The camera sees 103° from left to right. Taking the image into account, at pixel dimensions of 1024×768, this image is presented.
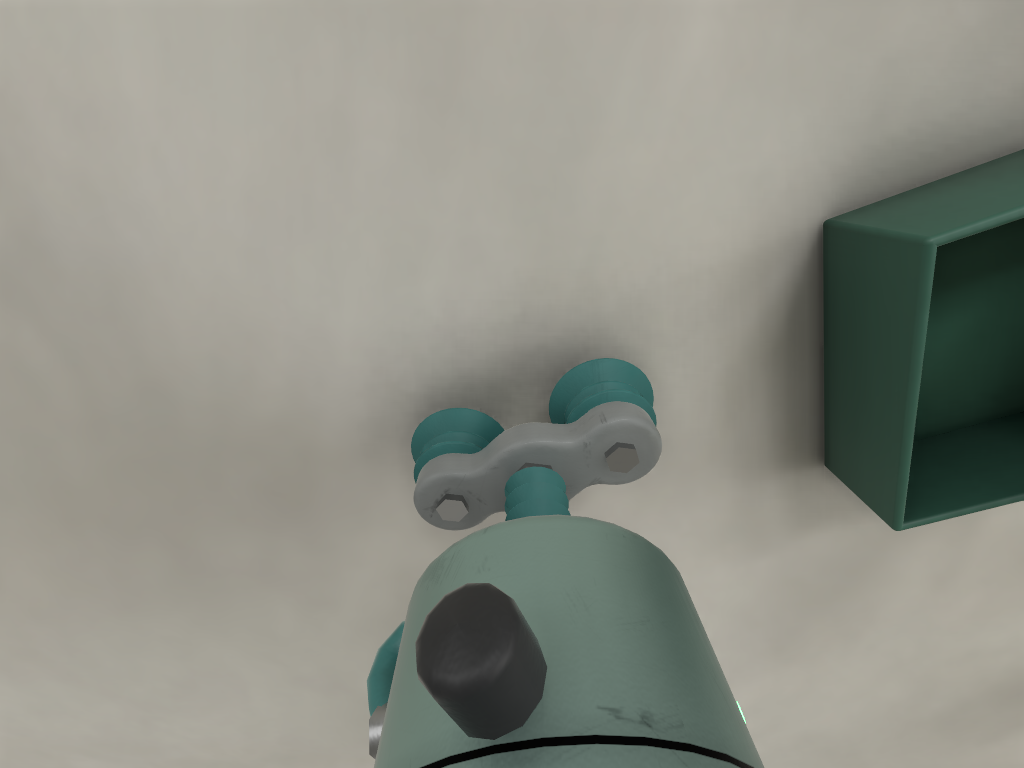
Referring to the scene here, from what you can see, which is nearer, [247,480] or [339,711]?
[247,480]

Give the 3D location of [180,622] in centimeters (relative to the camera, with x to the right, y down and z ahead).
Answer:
(-16.7, 12.0, 20.7)

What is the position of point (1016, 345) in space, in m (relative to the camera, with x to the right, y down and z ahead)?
(0.172, -0.013, 0.140)

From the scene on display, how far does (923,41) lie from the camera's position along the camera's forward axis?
102 millimetres

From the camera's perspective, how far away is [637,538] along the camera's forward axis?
0.219 ft

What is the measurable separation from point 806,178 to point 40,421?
0.877 ft

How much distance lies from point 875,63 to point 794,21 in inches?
0.98

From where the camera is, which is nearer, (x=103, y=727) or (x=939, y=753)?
(x=103, y=727)

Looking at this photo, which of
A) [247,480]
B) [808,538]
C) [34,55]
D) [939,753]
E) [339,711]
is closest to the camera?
[34,55]

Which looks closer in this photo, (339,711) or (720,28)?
(720,28)

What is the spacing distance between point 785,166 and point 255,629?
29.6 cm

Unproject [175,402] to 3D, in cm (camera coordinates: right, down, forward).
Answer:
(-12.0, 0.7, 14.7)

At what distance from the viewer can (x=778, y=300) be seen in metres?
0.134

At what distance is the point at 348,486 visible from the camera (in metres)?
0.167

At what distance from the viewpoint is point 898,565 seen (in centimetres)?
19.8

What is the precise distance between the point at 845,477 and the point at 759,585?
0.081 m

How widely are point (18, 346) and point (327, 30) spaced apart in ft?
0.471

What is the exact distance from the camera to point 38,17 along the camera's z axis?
0.317ft

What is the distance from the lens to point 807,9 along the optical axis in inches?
3.90

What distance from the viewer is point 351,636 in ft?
0.707

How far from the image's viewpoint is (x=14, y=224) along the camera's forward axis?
0.118 meters

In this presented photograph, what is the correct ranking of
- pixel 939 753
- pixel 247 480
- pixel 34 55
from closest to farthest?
1. pixel 34 55
2. pixel 247 480
3. pixel 939 753

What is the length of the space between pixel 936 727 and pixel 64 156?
1.750 ft
